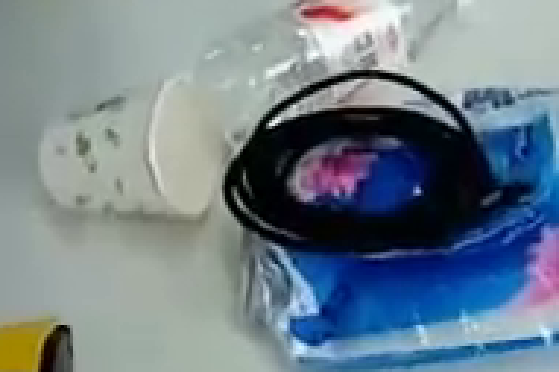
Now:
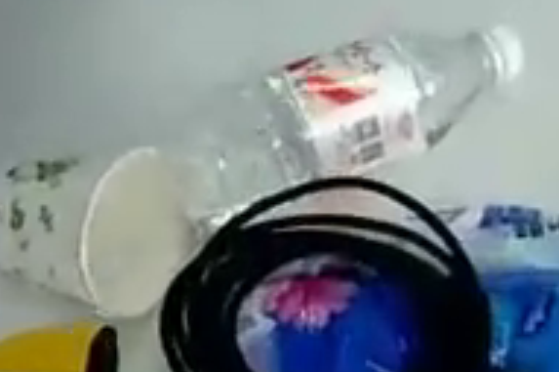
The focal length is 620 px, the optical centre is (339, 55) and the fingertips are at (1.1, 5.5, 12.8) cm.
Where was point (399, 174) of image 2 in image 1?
[396, 70]
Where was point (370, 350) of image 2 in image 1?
[398, 194]
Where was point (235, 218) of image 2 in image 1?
[271, 113]
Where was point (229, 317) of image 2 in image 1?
[281, 181]
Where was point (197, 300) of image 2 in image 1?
[253, 170]
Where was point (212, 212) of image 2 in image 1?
[242, 129]
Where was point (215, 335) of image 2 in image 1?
[274, 190]
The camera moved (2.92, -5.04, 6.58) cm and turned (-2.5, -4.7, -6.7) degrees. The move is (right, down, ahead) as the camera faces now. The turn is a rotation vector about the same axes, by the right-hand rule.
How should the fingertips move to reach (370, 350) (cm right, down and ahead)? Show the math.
In image 1: (398, 194)
Lens distortion: too large to triangulate
Depth by eye ≈ 20.3 cm
Right of the camera ≈ 1.1 cm
Down from the camera ≈ 10.5 cm
Offset = (right, down, depth) − fingertips = (1.1, 10.5, 20.3) − (1.1, 5.5, 12.8) = (0.0, 5.0, 7.5) cm
Would the fingertips close on that exact spot? no
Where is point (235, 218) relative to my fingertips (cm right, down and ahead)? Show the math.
In image 1: (271, 113)
Lens distortion: small
With the camera's turn undone = (271, 113) rotated by (2.5, 4.7, 6.7) degrees = (317, 80)
Shift in y = 80 − 218 = -138 px
Pixels from centre = 80 − 55 = 25 px
Depth = (focal length × move down − pixels from centre × move ahead) / shift = (620 × (-5.04) − 25 × 6.58) / (-138) = (-3124.8 − 164.5) / (-138) = -3289.3 / (-138) = 23.8 cm
Right of the camera ≈ -4.1 cm
Down from the camera ≈ 6.5 cm
Offset = (right, down, depth) − fingertips = (-4.1, 6.5, 23.8) − (1.1, 5.5, 12.8) = (-5.2, 1.0, 11.0) cm
Would the fingertips close on that exact spot? no
